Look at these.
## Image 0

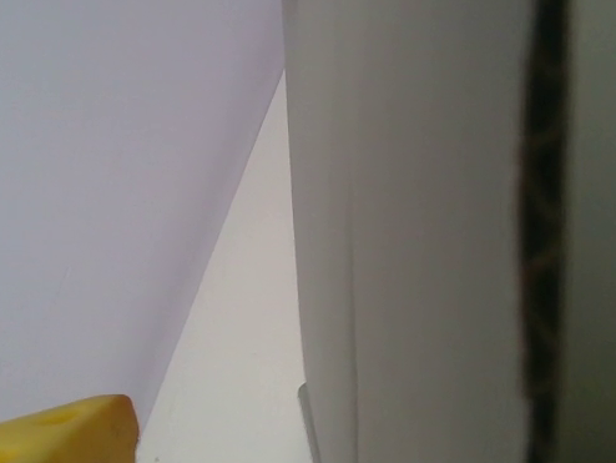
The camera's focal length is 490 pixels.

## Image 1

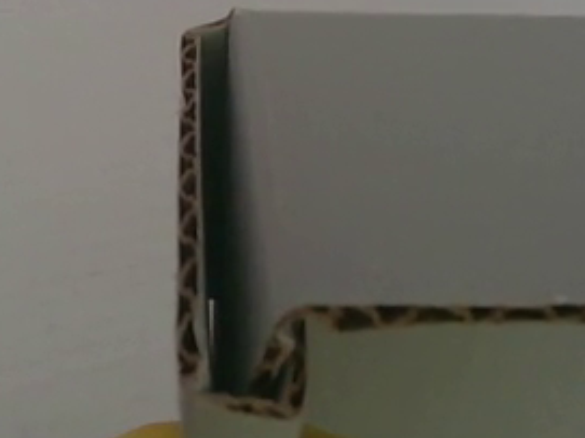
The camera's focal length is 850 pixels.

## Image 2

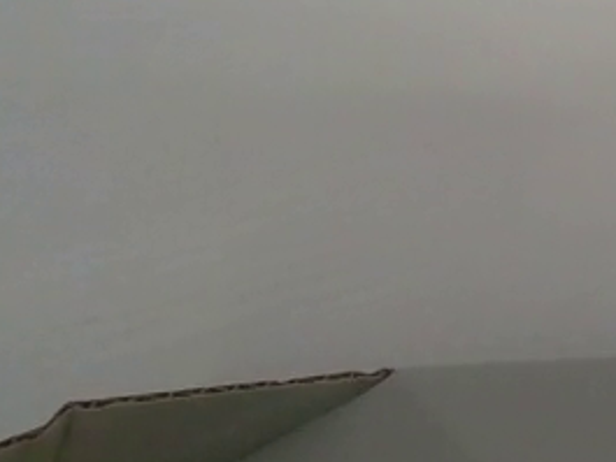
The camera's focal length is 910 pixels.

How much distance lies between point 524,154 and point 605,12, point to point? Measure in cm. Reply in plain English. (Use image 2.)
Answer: About 5.9cm, straight-line.
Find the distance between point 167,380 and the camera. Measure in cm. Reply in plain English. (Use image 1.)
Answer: Approximately 18.3cm.
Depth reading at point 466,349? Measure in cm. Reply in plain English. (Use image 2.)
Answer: 24.4cm, roughly.
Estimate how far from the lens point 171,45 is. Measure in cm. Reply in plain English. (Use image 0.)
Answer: About 53.1cm.
